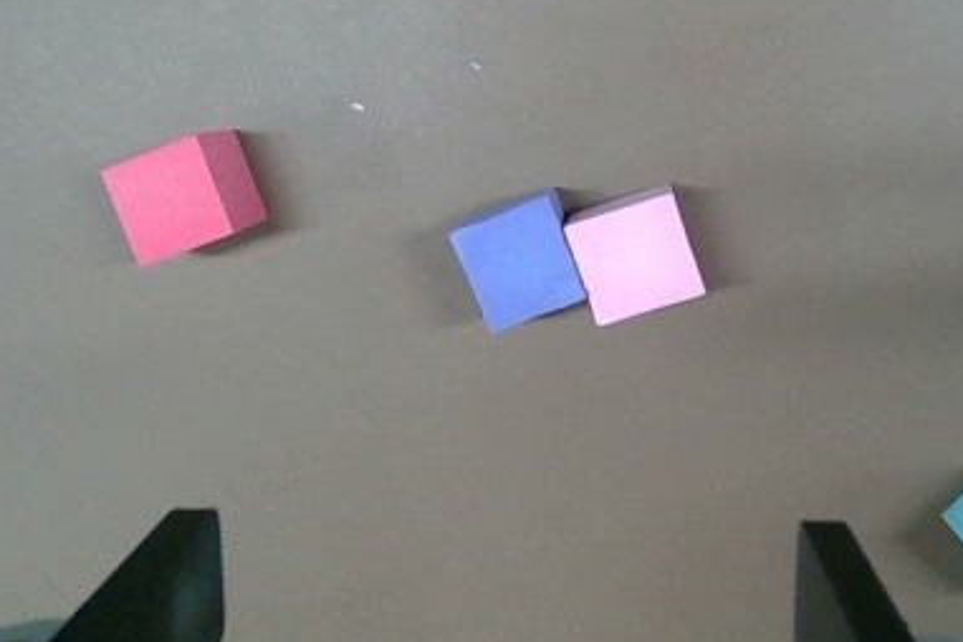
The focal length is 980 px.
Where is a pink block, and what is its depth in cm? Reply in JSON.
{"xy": [185, 198], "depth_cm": 55.1}
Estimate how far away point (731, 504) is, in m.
0.62
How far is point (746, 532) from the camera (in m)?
0.62
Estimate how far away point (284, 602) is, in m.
0.64
